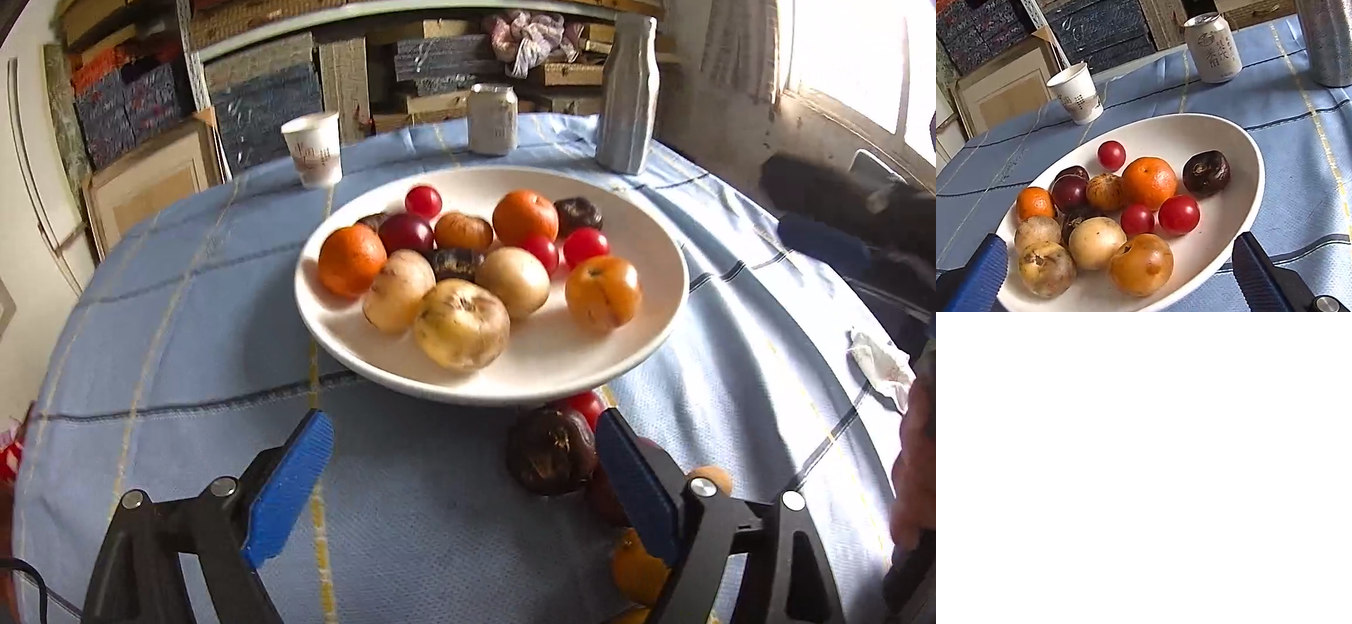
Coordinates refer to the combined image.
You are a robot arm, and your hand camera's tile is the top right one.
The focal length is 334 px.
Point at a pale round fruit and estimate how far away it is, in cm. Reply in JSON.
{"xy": [1097, 242], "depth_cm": 24.0}
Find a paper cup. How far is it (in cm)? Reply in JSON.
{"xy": [1076, 94], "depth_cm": 51.0}
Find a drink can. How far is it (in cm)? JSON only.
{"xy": [1216, 48], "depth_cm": 41.3}
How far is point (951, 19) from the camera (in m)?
1.475
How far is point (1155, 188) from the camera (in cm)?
26.5
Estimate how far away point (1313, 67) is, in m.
0.337
